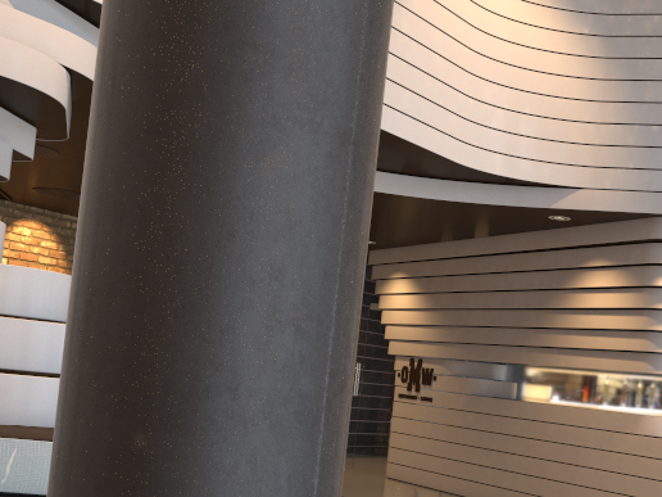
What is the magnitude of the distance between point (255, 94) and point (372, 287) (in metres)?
12.7

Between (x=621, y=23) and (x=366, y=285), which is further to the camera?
(x=366, y=285)

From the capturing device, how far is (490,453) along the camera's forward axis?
450 inches

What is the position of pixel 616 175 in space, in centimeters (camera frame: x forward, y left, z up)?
(911, -231, 59)

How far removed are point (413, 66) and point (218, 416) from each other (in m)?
7.15

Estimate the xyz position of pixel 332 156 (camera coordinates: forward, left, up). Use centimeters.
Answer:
(139, 0, 11)

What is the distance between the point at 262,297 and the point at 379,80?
0.34m

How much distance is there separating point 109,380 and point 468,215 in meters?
8.98

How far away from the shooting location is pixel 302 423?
4.43ft

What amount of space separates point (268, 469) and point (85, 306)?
298mm

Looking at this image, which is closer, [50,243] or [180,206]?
[180,206]

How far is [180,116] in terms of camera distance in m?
1.34

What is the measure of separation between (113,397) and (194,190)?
0.85 feet

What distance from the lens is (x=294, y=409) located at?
1.34m

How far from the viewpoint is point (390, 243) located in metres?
13.0

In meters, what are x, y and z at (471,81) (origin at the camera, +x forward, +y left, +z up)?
(8.89, -1.10, 1.29)

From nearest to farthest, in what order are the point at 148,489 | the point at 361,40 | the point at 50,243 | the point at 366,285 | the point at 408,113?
1. the point at 148,489
2. the point at 361,40
3. the point at 408,113
4. the point at 50,243
5. the point at 366,285

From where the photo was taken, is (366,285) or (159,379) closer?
(159,379)

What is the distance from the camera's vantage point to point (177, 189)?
4.38 ft

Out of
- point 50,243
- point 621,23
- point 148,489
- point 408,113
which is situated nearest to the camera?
point 148,489

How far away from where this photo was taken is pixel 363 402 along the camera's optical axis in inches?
546

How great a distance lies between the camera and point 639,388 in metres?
10.1

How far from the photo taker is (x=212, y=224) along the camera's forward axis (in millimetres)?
1325
